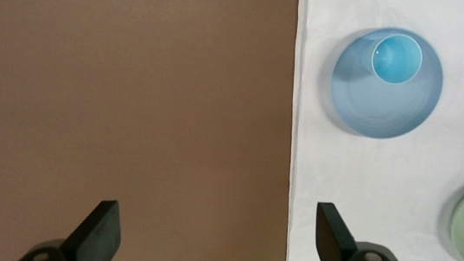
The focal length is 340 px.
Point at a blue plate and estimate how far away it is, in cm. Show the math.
Location: (377, 108)
Edge pixels: (331, 83), (441, 83)
Apparent span = 441 - 331 = 110 px
True span ≈ 19.5 cm
Distance = focal length · true span / apparent span = 340 · 19.5 / 110 = 60.3 cm
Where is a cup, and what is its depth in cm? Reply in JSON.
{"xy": [392, 57], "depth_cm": 57.2}
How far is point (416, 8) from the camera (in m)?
0.580
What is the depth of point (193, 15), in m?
0.595
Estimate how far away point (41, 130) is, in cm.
64.5
